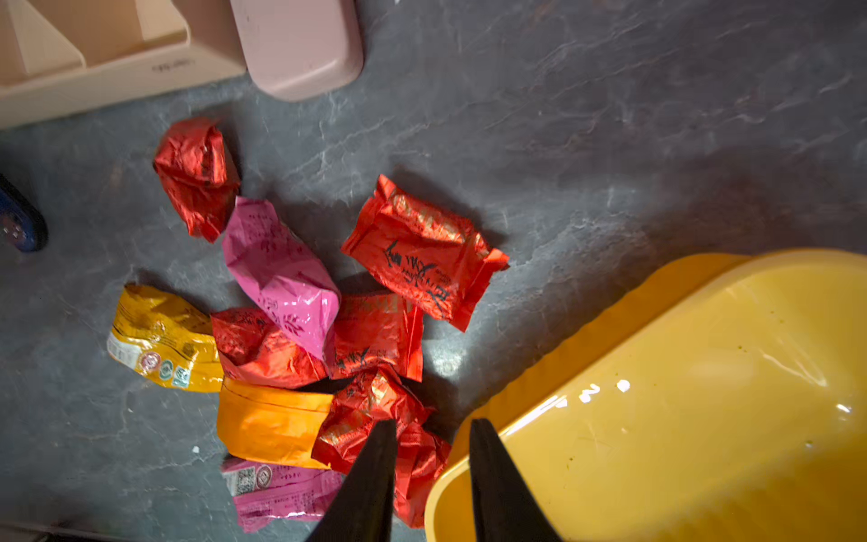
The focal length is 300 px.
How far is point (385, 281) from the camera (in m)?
0.190
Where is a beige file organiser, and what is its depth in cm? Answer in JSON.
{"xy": [86, 53], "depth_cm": 18.9}
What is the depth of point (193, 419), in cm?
29.1
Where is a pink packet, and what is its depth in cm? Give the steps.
Pixel: (278, 272)
Opposite edges: (231, 216), (329, 331)
Size in pixels = √((329 − 231)² + (331 − 216)²) = 151 px
Real size ≈ 9.5 cm
Depth = focal length × real size ÷ size in pixels = 300 × 9.5 ÷ 151 = 18.9 cm
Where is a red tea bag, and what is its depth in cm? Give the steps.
Pixel: (420, 247)
Opposite edges: (361, 210), (485, 290)
Size in pixels = √((485 − 361)² + (290 − 210)²) = 148 px
Real size ≈ 9.3 cm
Depth = focal length × real size ÷ size in pixels = 300 × 9.3 ÷ 148 = 18.9 cm
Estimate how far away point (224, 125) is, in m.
0.231
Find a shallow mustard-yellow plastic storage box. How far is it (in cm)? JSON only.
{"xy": [684, 426], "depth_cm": 19.4}
